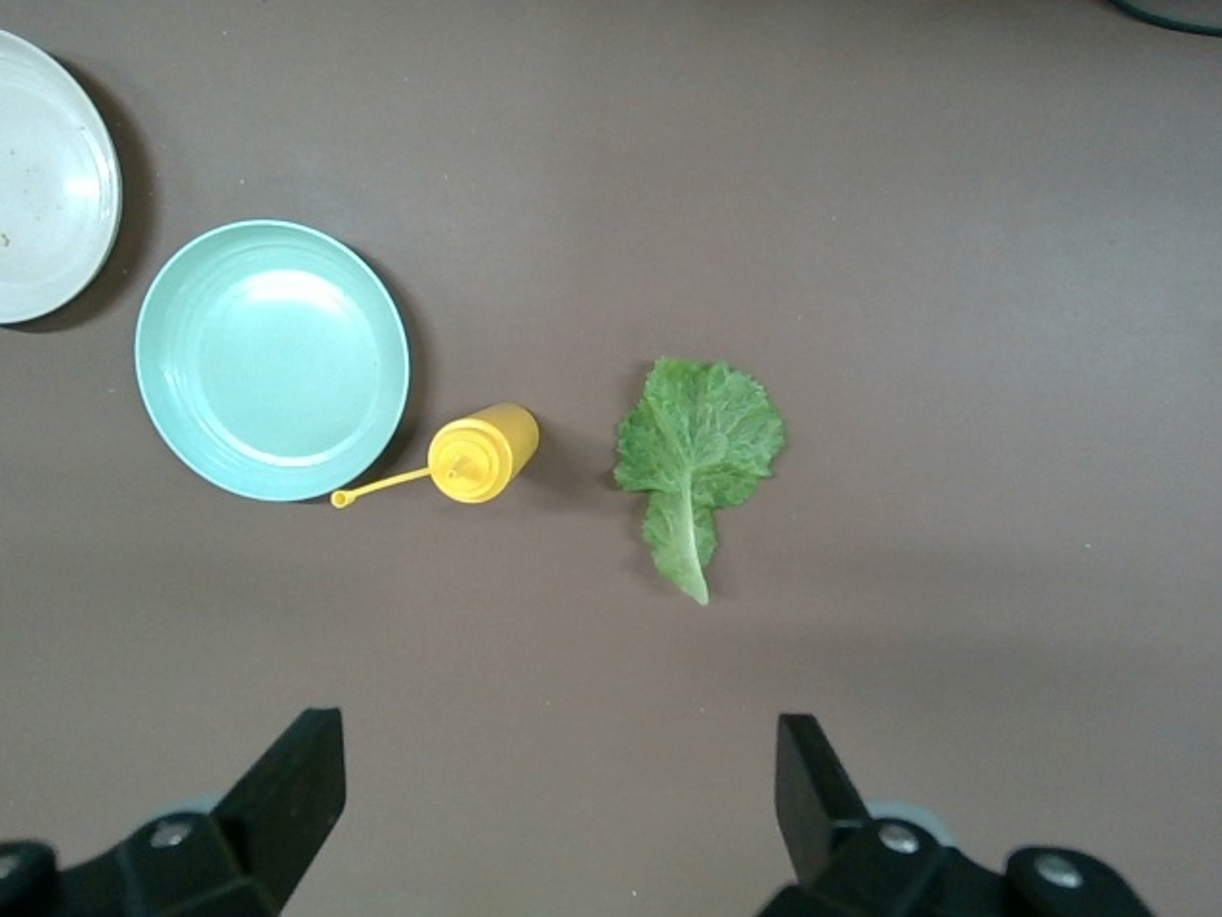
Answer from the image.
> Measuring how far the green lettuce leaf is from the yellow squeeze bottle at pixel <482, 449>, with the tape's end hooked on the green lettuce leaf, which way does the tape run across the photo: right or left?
left
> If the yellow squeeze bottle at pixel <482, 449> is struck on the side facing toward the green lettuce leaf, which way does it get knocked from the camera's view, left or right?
left
